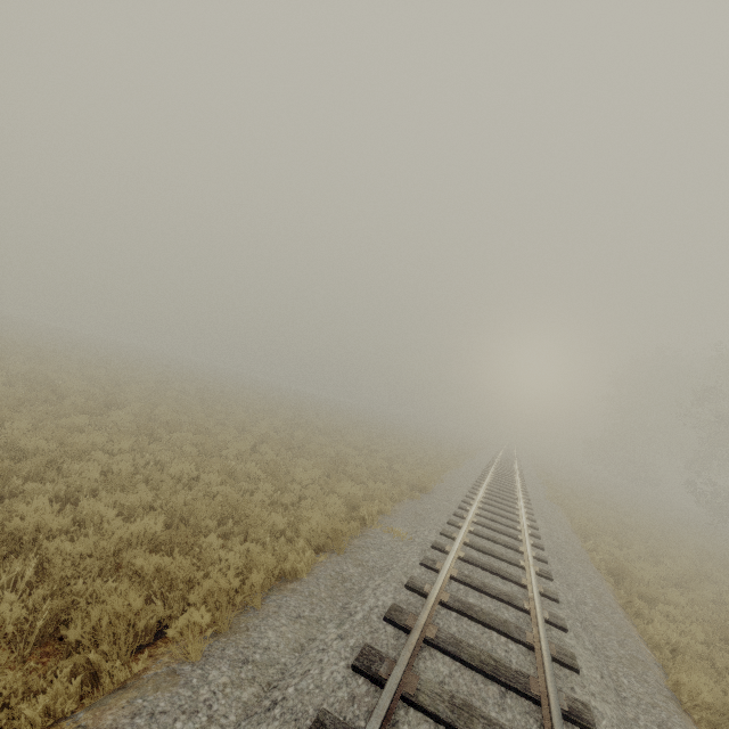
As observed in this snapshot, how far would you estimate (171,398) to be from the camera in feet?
60.2

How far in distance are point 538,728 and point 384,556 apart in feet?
11.9

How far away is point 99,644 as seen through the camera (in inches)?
146

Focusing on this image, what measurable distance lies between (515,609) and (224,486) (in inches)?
252

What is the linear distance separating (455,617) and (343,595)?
1685mm

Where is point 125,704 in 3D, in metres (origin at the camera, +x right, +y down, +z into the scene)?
(-2.03, 2.89, 3.10)

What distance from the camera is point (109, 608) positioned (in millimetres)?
3898

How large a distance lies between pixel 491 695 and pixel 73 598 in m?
4.75

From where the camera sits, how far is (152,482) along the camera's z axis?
828cm

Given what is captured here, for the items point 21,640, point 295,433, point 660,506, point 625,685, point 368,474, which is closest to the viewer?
point 21,640

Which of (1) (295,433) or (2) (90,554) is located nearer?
(2) (90,554)

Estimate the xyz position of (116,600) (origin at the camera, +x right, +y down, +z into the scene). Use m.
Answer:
(-2.68, 2.55, 3.94)

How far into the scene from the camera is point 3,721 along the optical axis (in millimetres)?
2639

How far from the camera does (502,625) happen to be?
543 cm

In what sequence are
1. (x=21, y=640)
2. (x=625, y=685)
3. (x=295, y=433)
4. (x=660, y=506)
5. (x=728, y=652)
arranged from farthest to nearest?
(x=660, y=506), (x=295, y=433), (x=728, y=652), (x=625, y=685), (x=21, y=640)

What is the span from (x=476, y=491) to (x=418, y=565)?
31.5 feet

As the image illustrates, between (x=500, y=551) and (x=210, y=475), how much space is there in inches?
287

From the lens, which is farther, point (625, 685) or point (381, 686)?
point (625, 685)

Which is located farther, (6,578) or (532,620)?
(532,620)

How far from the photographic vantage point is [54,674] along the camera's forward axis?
3488 millimetres

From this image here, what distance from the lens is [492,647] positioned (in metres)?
4.94
